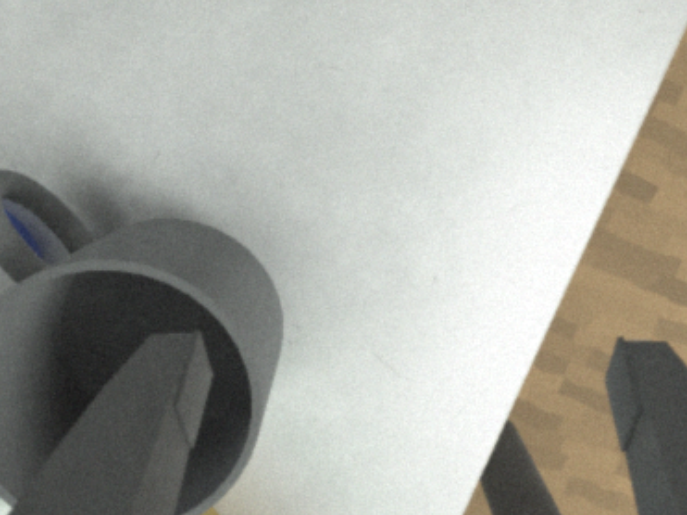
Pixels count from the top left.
distance from camera to the spot at (165,41):
277 mm
line length the mug at pixel (100,326) to the spot at (363,258):
108 mm
the mug at pixel (100,326) depth estimate:
297 mm
sensor-to-spot at (480,419) distance:
309 mm
depth of the spot at (34,358):
273 mm
the spot at (363,258) depth (from camera):
294 mm
distance from camera to the spot at (237,89):
281 mm
